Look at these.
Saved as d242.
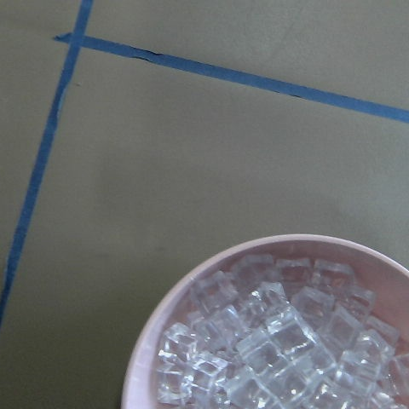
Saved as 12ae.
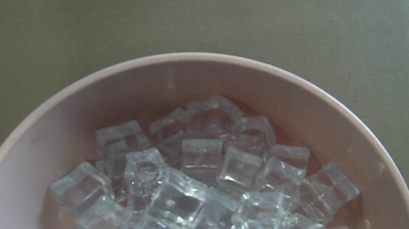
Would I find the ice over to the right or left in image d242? right
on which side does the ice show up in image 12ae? left
